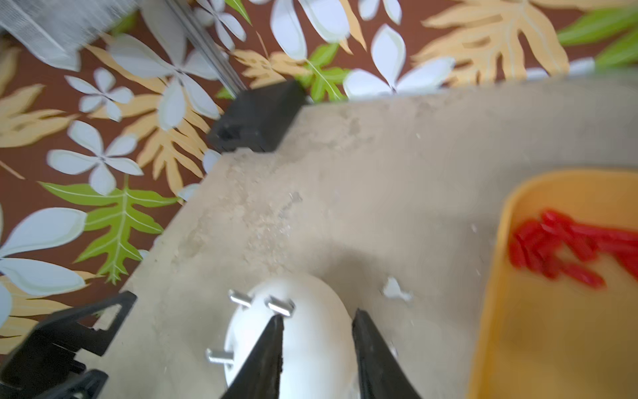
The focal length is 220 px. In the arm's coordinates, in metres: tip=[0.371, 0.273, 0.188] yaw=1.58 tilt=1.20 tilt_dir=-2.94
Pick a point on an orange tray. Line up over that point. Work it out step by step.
Orange tray: at (557, 346)
Where the gripper would land: (397, 367)
Error right in the picture ≈ 0.126 m
Error up in the picture ≈ 0.009 m
Picture right, in the arm's axes = (cos(yaw), sin(yaw)) = (cos(1.58), sin(1.58)) = (-0.009, 1.000)
Picture up, in the arm's axes = (-sin(yaw), cos(yaw)) = (-1.000, -0.009)
Move = error right × picture right + error up × picture up = 0.126 × (-0.009, 1.000) + 0.009 × (-1.000, -0.009) = (-0.010, 0.126) m
Target = tip + move = (0.371, 0.273) + (-0.010, 0.126) = (0.361, 0.399) m
Distance to move = √((-0.010)² + 0.126²) = 0.126 m
Lined up before moving (within 0.02 m)? 0.126 ≥ 0.02, so no
